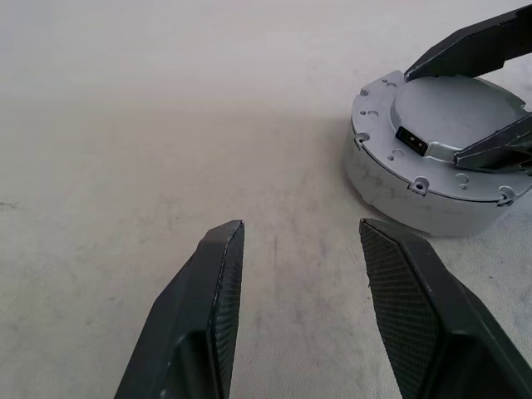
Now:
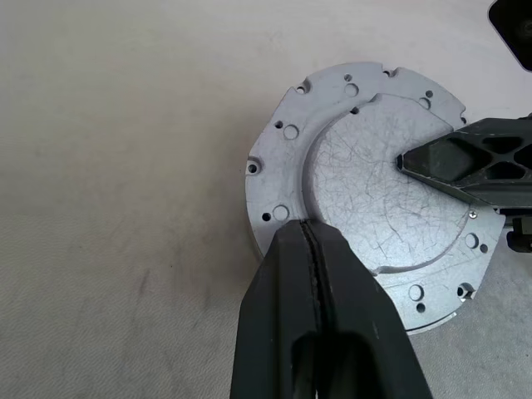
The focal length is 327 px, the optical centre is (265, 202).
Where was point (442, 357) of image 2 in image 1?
out of view
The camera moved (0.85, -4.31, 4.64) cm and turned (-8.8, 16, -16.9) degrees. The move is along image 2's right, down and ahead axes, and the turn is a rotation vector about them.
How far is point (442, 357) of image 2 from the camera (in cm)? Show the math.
Same point in image 1: out of view, so can't triangulate
Depth: about 14.5 cm
